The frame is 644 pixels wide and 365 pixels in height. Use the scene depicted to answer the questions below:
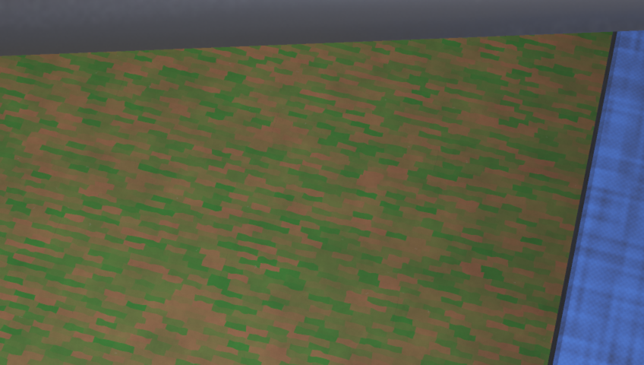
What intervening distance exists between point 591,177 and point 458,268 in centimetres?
101.5

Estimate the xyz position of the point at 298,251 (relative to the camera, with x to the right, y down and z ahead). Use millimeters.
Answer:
(-32, 95, 1612)

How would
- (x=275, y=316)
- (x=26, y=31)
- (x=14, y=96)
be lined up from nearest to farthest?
(x=26, y=31), (x=275, y=316), (x=14, y=96)

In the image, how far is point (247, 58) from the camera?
1778 mm

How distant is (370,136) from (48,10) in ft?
4.66

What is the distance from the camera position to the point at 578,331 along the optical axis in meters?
0.55

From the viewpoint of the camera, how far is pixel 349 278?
5.220 ft

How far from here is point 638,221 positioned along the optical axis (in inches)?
22.75

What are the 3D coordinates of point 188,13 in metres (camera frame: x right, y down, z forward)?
(-0.032, -0.040, 0.277)

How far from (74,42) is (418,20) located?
0.313 ft

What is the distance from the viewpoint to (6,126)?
1.72m

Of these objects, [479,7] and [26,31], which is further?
[26,31]

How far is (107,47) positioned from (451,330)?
129.4 cm

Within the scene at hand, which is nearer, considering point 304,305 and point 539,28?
point 539,28

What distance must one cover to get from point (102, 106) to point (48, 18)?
1.47m

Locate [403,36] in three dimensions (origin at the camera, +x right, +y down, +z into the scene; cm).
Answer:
(1.9, -3.3, 26.6)

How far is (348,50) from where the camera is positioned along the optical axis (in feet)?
5.86

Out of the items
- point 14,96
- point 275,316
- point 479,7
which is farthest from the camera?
point 14,96

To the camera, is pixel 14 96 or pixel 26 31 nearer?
pixel 26 31

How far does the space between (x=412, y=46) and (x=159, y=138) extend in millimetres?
411

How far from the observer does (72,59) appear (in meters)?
1.78

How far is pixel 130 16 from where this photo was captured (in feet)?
0.93

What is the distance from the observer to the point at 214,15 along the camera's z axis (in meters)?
0.28
